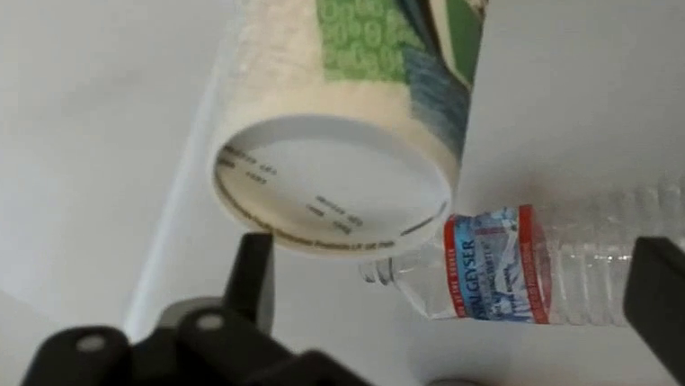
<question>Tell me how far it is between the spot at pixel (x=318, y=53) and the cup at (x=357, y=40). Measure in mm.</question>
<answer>About 9mm</answer>
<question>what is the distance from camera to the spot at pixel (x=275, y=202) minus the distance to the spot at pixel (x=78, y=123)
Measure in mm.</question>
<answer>About -156mm</answer>
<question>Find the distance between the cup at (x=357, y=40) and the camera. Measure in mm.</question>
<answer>About 144mm</answer>
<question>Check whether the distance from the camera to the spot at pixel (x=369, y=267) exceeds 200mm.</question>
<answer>Yes</answer>
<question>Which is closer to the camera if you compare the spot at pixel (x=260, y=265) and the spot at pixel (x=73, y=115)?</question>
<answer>The spot at pixel (x=260, y=265)</answer>
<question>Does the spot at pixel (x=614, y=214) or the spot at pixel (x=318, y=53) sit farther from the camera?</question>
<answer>The spot at pixel (x=614, y=214)</answer>
